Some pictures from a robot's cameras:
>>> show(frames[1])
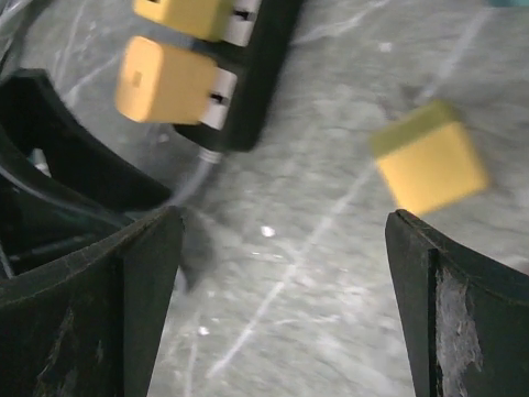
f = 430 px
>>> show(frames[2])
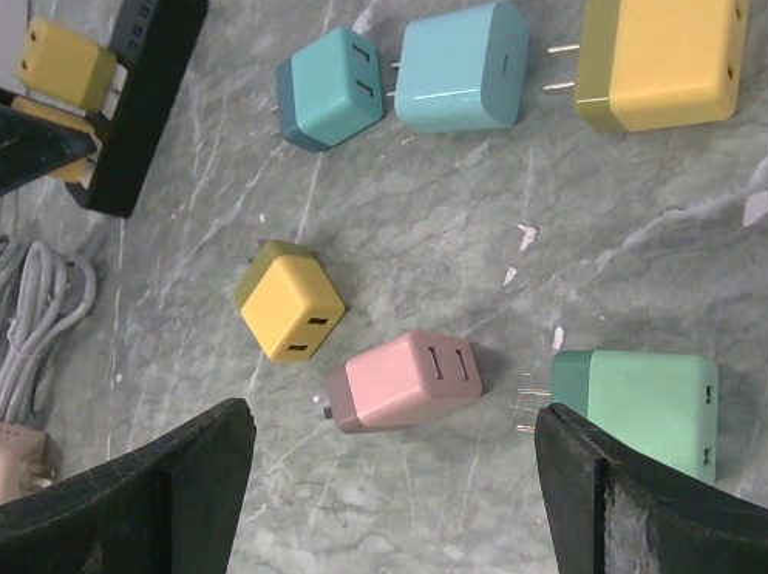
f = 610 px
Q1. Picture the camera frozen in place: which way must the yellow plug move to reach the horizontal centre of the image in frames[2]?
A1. left

